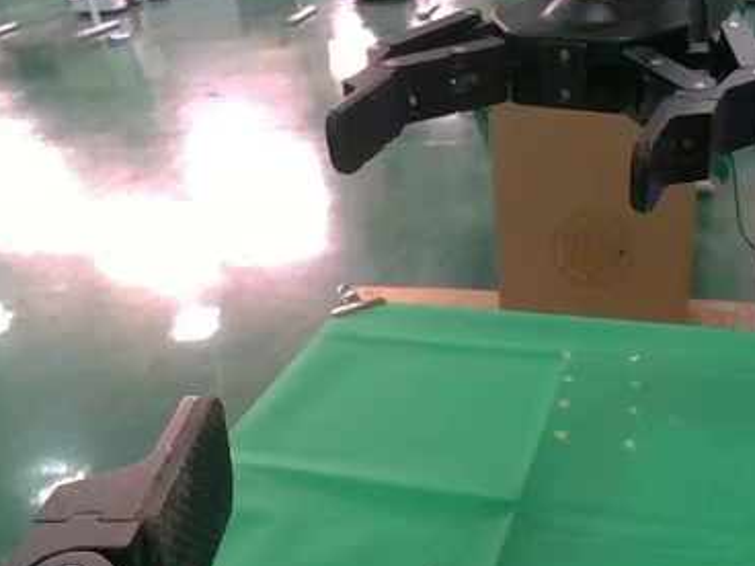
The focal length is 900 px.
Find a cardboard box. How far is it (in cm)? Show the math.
Position in the image: (591, 257)
Edge pixels: (497, 207), (693, 220)
Apparent size = sqrt((693 - 497)**2 + (220 - 207)**2) = 196 px
Actual size ~ 38.9 cm
Distance from the camera = focal length * actual size / apparent size = 900 * 38.9 / 196 = 178.6 cm
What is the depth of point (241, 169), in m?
3.578
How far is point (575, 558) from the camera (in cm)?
78.5
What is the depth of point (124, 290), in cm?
273.5
